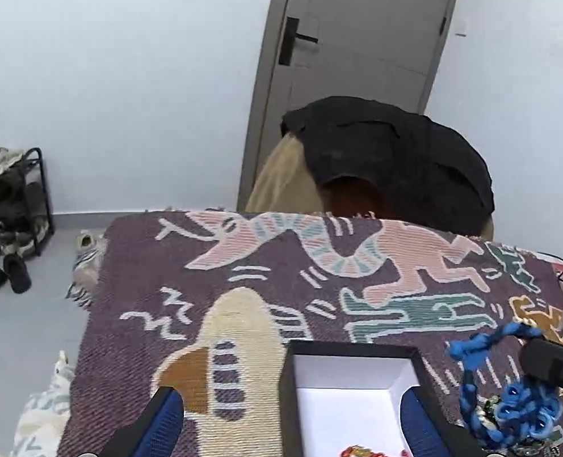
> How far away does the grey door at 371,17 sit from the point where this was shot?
About 141.6 centimeters.
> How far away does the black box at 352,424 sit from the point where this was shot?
About 23.6 centimeters.
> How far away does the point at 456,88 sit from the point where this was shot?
About 145.3 centimeters.
